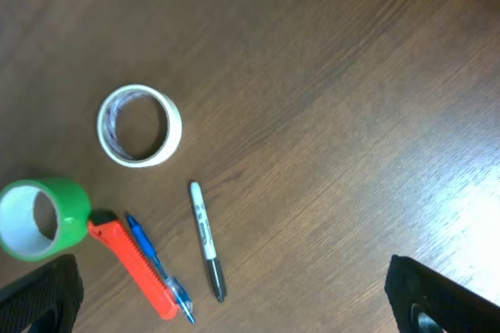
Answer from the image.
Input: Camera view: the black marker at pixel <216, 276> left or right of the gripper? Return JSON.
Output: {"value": "left"}
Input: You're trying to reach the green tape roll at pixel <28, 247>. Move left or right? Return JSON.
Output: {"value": "left"}
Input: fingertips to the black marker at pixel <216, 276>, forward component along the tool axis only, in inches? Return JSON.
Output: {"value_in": 8}
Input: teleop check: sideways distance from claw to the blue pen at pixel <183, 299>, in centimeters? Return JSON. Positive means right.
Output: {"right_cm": -6}
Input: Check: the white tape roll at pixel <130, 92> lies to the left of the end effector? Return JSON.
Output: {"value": true}
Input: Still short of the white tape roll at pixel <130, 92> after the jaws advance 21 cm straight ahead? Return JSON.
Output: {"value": true}
